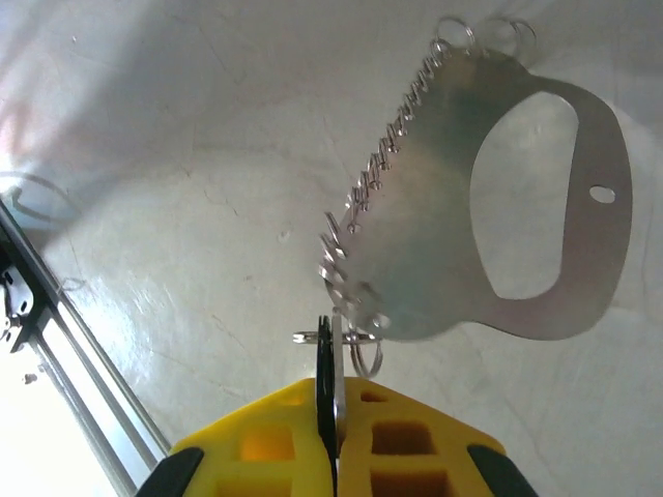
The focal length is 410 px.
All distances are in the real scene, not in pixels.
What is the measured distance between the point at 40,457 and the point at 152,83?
0.32 meters

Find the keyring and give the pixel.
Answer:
(353, 335)

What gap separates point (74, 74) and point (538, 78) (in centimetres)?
35.1

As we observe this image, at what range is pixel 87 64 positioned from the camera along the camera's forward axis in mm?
329

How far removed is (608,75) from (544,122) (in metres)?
0.03

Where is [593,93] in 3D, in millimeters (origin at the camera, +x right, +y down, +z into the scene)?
(111, -65, 168)

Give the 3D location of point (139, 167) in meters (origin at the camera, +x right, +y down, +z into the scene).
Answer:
(-0.136, -0.060, 0.295)

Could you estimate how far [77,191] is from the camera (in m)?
0.33

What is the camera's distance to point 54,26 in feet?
1.16

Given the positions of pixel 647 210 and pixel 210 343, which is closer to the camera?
pixel 647 210

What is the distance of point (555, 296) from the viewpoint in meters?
0.17

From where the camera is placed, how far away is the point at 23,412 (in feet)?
1.15

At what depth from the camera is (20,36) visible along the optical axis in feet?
1.24

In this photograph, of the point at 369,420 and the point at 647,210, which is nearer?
the point at 369,420

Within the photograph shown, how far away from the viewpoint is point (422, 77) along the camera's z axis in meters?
0.20

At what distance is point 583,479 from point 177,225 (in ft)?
0.85

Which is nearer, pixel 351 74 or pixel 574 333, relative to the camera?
pixel 574 333

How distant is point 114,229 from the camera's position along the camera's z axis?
1.001 ft
